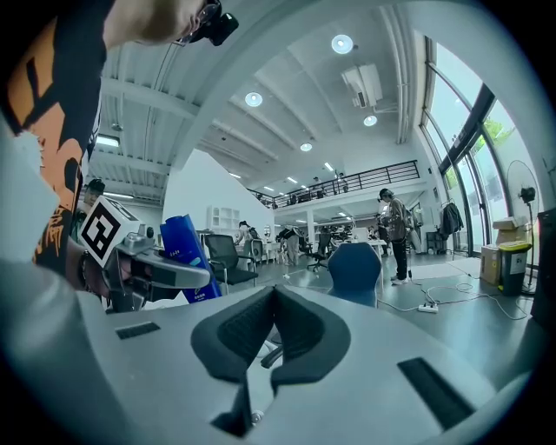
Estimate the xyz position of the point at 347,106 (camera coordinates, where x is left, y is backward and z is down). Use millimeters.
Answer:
(-2793, -3926, -4573)

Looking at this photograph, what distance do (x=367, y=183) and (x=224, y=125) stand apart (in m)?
7.00

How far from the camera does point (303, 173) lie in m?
7.77

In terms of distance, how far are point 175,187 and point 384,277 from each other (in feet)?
16.04

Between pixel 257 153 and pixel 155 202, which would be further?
pixel 257 153

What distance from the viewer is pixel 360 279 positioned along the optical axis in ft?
3.12

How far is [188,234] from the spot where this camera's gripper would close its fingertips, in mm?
142

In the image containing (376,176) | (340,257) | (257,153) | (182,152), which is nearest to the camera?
(340,257)

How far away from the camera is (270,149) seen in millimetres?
7225

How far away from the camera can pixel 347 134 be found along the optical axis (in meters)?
5.46

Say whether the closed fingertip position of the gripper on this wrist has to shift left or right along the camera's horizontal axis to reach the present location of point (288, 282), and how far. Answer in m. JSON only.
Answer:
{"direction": "right", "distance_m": 0.238}

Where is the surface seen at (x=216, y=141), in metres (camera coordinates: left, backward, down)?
(3.117, -5.808, -4.057)

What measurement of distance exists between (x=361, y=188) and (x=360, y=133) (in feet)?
9.08

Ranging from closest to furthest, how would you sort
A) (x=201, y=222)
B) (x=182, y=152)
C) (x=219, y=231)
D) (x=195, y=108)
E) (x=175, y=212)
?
(x=195, y=108)
(x=182, y=152)
(x=175, y=212)
(x=201, y=222)
(x=219, y=231)

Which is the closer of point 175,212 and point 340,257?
point 340,257

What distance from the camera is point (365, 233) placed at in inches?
82.16

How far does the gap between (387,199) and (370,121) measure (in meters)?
3.79

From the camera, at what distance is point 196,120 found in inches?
52.52

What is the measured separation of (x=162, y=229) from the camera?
161 millimetres

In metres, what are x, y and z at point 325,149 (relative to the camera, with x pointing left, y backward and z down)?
(-2.570, -6.339, -3.828)

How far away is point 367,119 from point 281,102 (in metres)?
3.42

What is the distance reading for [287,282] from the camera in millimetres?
2591

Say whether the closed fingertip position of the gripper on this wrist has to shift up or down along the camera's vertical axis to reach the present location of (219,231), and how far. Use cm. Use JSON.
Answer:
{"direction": "down", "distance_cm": 28.0}

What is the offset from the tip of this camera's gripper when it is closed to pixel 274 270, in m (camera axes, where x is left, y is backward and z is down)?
(0.092, -3.549, 1.409)

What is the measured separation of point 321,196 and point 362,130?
392.5 cm

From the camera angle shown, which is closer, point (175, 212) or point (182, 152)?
point (182, 152)

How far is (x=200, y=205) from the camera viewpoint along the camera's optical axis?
3.24 metres
